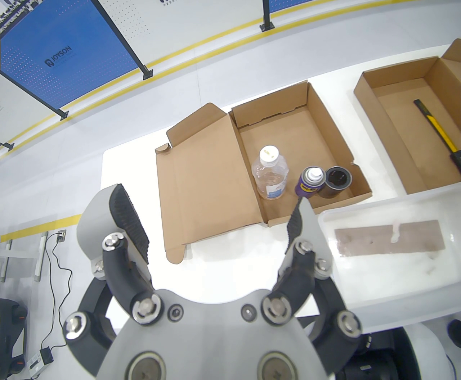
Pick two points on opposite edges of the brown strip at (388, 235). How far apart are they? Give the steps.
True size ≈ 6.0 cm
Edge pixels: (388, 224), (390, 253)
Size in pixels = √((390 − 388)² + (253 − 224)²) = 29 px
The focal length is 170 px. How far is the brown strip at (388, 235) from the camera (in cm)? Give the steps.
Distance = focal length × true size / size in pixels = 170 × 6.0 / 29 = 35.2 cm
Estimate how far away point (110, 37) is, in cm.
165.9
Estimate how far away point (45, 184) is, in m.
2.003
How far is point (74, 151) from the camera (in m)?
2.025
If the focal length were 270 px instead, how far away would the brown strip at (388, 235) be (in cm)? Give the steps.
Distance = focal length × true size / size in pixels = 270 × 6.0 / 29 = 55.9 cm
